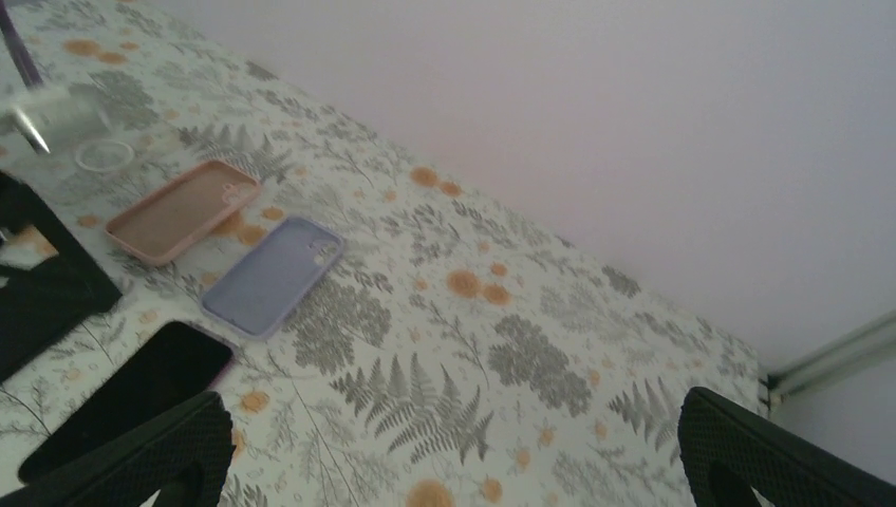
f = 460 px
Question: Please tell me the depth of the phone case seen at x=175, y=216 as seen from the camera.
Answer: 480mm

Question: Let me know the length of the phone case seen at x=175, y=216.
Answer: 152mm

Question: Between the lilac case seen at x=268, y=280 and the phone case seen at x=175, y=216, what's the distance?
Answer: 127mm

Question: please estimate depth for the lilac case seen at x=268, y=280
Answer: 465mm

